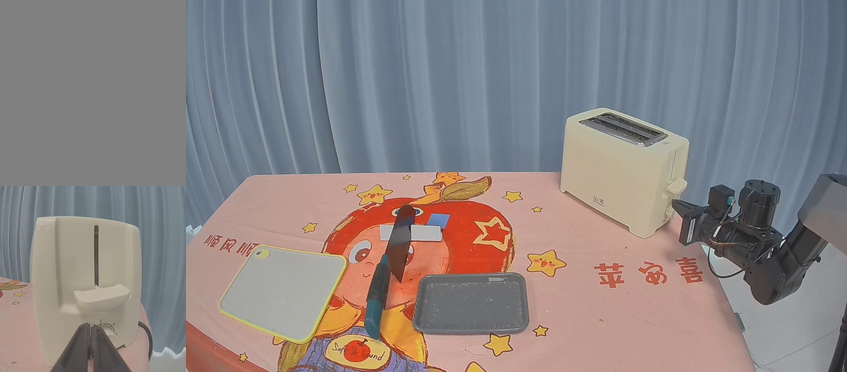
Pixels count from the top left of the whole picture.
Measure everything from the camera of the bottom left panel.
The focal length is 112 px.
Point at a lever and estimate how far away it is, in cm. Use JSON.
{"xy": [101, 296], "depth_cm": 8.8}
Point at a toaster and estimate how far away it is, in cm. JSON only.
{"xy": [85, 276], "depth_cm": 9.9}
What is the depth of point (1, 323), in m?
0.16
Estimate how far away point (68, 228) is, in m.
0.09
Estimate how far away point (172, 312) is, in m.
0.69
